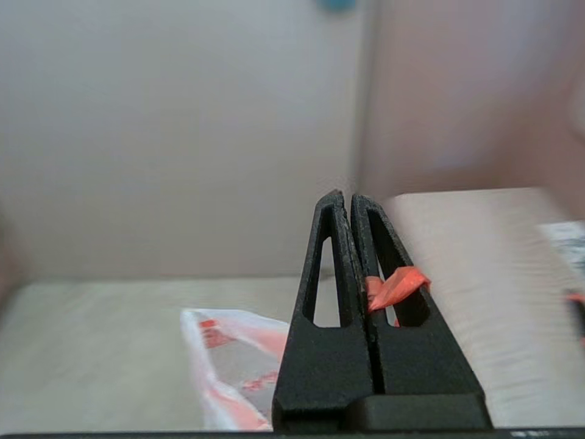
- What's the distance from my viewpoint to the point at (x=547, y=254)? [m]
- 0.810 m
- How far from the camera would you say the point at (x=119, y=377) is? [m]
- 1.050 m
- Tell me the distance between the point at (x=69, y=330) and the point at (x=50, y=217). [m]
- 0.322 m
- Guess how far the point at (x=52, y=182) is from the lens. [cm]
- 106.1 cm
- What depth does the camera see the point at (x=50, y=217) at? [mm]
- 1132 mm
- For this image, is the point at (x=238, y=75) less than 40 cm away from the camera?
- no
